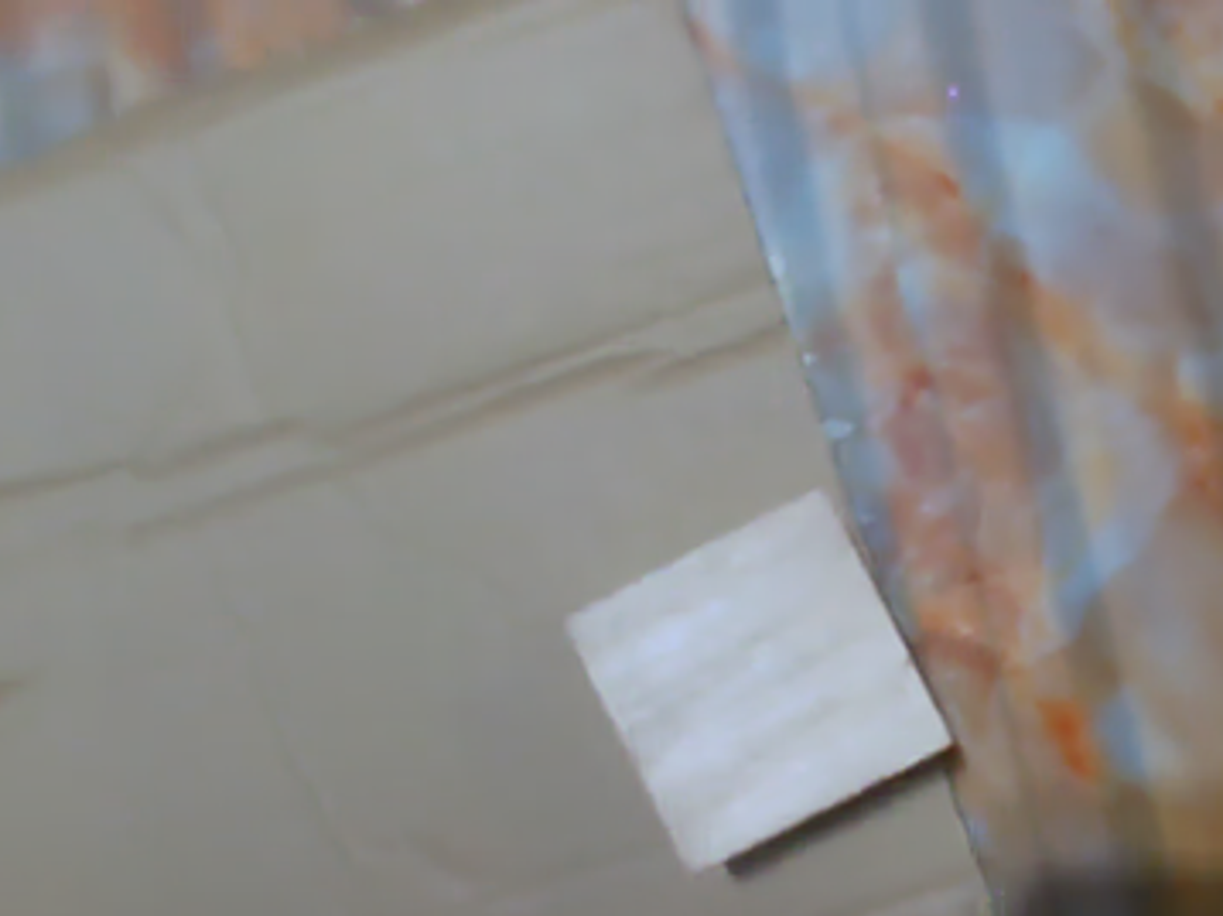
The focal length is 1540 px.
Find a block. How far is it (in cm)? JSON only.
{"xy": [749, 664], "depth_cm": 31.1}
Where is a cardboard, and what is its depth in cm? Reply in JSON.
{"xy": [141, 859], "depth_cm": 37.7}
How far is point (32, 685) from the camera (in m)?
0.378
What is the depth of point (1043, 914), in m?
0.371
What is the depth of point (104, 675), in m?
0.377
